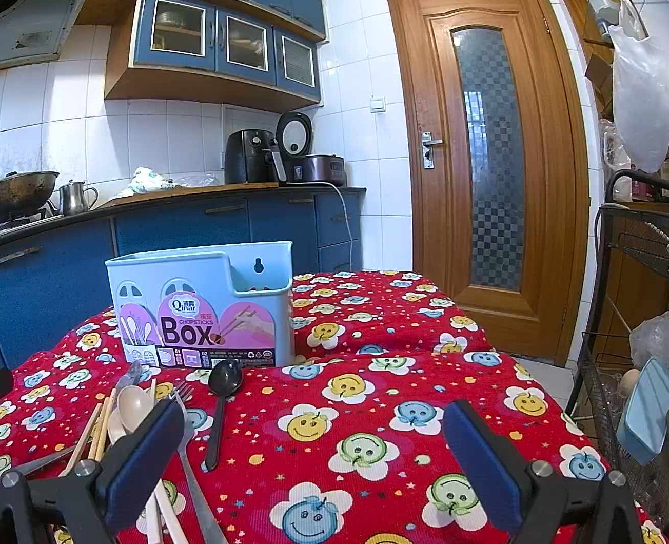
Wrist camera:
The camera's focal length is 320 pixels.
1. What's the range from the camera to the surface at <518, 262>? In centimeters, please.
Somewhere near 126.2 cm.
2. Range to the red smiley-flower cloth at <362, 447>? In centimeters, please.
About 16.2 cm from the camera.
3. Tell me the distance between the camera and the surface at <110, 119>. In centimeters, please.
Roughly 95.4 cm.
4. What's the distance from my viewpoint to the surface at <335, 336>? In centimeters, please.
Somewhere near 32.9 cm.
